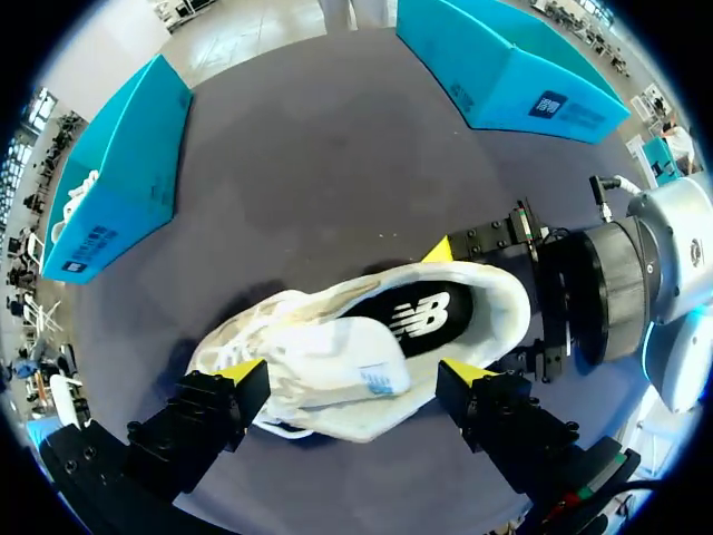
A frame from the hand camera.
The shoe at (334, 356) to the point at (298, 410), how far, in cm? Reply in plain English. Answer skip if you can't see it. About 4.6 cm apart.
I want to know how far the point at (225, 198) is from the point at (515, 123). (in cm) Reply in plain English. I get 39.1 cm.
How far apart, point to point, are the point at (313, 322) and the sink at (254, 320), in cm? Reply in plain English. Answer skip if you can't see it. skip
